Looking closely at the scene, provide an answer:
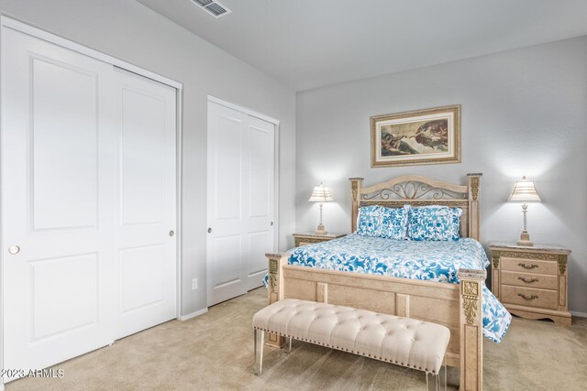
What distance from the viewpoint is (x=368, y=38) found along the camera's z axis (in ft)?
11.3

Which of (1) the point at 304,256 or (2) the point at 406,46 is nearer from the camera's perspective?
(1) the point at 304,256

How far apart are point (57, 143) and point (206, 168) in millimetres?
1436

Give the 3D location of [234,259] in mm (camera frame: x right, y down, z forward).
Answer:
(-725, 787, 3986)

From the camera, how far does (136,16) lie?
2818 mm

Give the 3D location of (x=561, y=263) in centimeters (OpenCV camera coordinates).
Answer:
(257, 65, 312)

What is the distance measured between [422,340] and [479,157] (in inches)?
113

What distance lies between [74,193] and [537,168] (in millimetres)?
4468

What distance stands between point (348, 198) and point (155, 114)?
278cm

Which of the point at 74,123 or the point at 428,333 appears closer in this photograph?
the point at 428,333

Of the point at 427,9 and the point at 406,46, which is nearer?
the point at 427,9

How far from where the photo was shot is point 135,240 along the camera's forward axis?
9.47 feet

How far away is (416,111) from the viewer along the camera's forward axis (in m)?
4.22

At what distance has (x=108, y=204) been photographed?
8.70 feet

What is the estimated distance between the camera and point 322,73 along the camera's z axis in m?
4.43

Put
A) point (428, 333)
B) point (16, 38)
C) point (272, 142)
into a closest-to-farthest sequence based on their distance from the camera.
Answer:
point (428, 333) < point (16, 38) < point (272, 142)

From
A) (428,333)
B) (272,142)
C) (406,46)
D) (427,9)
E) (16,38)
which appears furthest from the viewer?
(272,142)

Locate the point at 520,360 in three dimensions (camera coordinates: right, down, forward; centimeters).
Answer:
(167, 122, 239)

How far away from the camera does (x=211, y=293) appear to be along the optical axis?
3.62 m

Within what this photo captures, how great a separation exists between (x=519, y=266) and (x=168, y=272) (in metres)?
3.51

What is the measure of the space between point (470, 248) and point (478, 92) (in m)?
2.00

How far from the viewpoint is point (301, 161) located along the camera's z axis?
511 cm

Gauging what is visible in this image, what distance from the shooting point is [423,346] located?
67.2 inches
